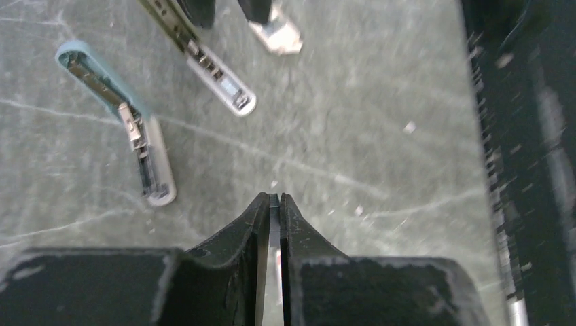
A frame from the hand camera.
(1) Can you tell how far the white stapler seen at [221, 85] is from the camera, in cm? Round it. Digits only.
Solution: 32
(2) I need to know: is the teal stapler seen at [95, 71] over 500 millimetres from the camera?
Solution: No
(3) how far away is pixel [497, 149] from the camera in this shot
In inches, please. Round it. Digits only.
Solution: 12
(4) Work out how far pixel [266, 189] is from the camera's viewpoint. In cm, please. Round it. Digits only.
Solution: 32
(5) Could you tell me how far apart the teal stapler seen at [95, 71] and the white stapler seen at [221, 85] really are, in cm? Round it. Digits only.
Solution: 12
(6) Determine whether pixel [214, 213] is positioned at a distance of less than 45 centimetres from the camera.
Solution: Yes
